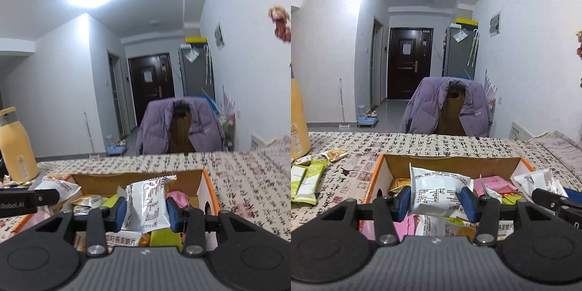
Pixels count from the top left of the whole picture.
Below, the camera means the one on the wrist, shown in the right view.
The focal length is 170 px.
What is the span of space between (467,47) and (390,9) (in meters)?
2.62

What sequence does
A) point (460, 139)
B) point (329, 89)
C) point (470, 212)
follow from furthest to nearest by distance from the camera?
point (329, 89)
point (460, 139)
point (470, 212)

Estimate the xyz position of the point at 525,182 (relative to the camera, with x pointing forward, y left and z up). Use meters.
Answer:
(0.190, -0.114, -0.047)

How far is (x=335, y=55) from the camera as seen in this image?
200.8 centimetres

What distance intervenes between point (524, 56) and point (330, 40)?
107.07 inches

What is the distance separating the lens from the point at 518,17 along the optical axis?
3.864ft

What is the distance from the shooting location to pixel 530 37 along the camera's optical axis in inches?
42.19

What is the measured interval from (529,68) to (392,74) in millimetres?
3932

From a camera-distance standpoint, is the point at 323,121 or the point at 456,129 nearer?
the point at 456,129

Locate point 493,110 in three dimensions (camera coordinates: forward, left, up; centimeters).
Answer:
(200.5, -72.6, 44.6)

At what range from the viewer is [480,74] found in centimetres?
251.7

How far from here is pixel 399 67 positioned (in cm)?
422.2

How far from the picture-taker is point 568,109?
794mm

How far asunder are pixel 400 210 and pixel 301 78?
3.30 metres

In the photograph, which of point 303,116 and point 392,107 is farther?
point 392,107

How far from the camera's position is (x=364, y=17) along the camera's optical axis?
2.00 metres

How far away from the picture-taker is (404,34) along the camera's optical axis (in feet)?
12.46
